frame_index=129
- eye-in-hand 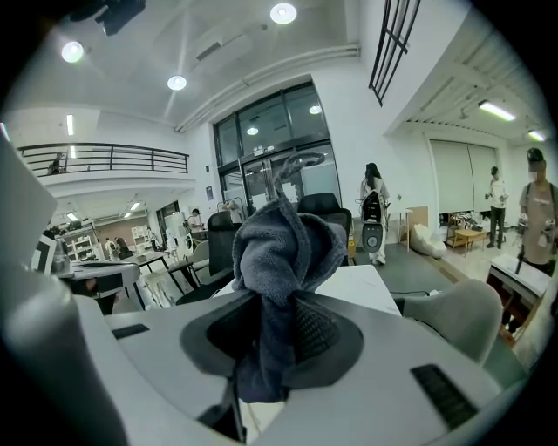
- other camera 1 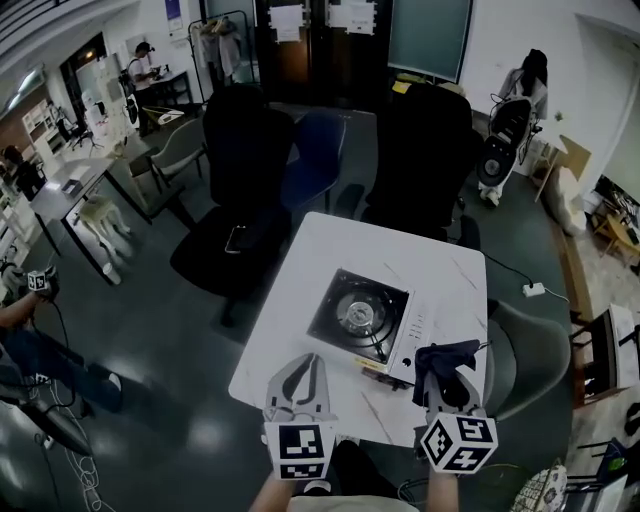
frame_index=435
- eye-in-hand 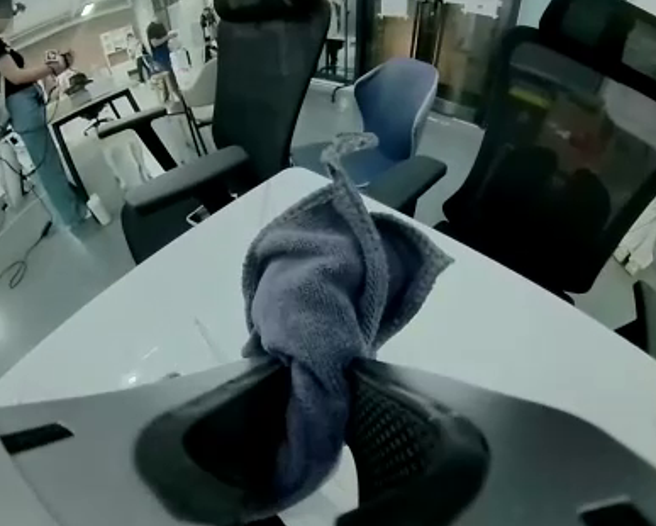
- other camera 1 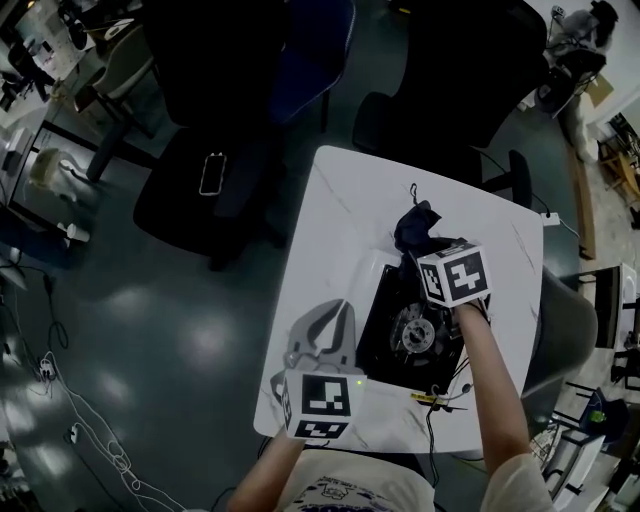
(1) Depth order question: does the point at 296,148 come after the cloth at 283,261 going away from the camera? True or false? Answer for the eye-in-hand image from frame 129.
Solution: true
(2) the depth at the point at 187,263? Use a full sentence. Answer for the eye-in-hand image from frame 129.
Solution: The range from the camera to the point at 187,263 is 1.1 m.
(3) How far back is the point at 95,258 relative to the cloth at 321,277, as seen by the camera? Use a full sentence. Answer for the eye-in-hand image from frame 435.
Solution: The depth of the point at 95,258 exceeds that of the cloth at 321,277 by 1.1 m.
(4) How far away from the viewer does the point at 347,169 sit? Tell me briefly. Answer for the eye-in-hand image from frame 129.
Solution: The depth of the point at 347,169 is 2.6 m.
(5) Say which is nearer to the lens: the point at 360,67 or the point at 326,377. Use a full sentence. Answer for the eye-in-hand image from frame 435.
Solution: Looking at the point at 360,67 and the point at 326,377, what sits nearer the lens is the point at 326,377.
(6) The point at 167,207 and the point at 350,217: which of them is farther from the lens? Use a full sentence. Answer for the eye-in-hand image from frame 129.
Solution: Between the point at 350,217 and the point at 167,207, the one that lies farther from the camera is the point at 167,207.
